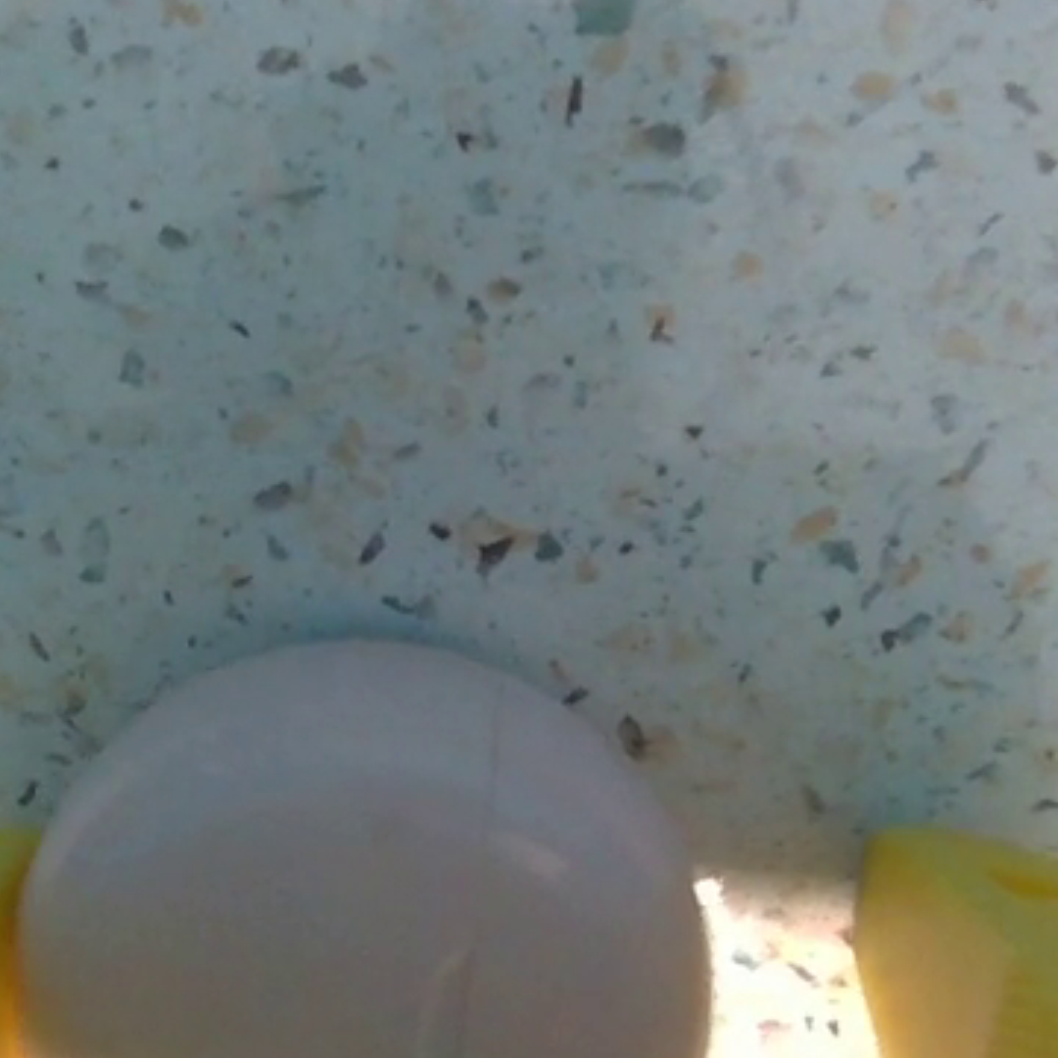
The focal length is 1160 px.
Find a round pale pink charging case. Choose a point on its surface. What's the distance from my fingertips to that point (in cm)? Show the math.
Where the fingertips would meet: at (462, 885), depth: about 9.3 cm
Round pale pink charging case: at (360, 903), depth: about 7.2 cm
Ahead = object depth - fingertip depth = 7.2 - 9.3 = -2.1 cm
Right of the fingertips: about -0.7 cm
Down from the fingertips: about -0.7 cm
Total distance = sqrt(ahead^2 + right^2 + down^2) = sqrt((-2.1)^2 + (-0.7)^2 + (-0.7)^2) = 2.3 cm
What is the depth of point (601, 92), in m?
0.078
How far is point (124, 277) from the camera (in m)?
0.082
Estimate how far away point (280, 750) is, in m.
0.072
